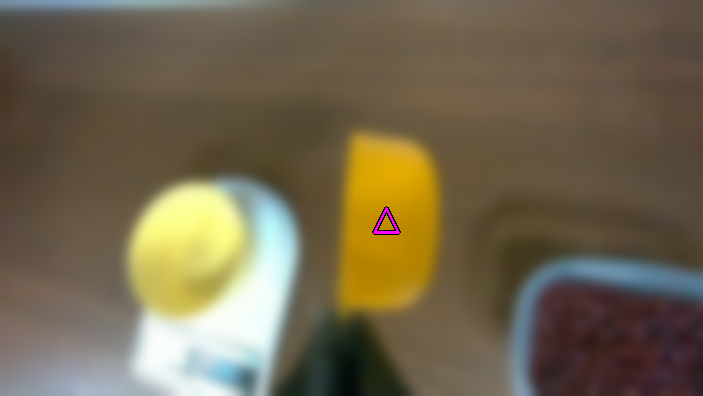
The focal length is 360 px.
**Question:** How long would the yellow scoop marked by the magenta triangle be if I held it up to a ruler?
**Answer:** I'd put the yellow scoop marked by the magenta triangle at 52 mm.

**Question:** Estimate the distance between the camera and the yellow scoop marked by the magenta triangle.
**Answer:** Roughly 102 mm.

